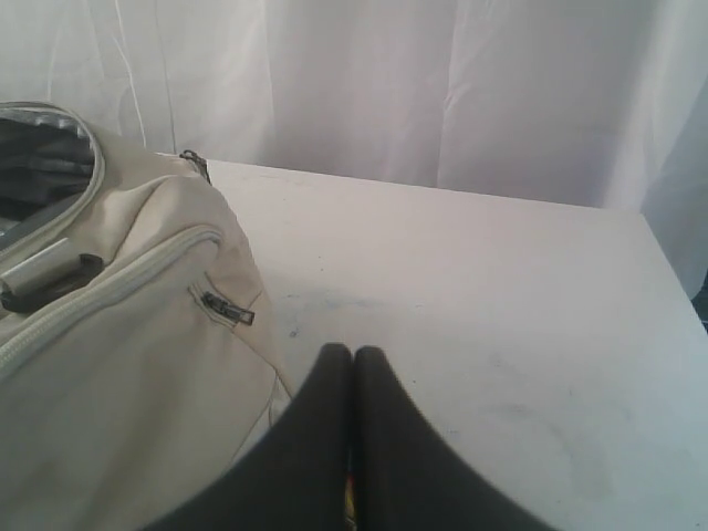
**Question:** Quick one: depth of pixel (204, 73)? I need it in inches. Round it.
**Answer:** 29 in

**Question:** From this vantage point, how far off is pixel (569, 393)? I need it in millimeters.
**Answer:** 451 mm

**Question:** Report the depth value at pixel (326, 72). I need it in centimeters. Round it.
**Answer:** 71 cm

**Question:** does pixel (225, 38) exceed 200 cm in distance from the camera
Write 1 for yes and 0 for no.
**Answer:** 0

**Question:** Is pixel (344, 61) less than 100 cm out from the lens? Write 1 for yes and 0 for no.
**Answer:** 1

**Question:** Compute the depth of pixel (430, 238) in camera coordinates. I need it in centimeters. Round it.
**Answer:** 64 cm

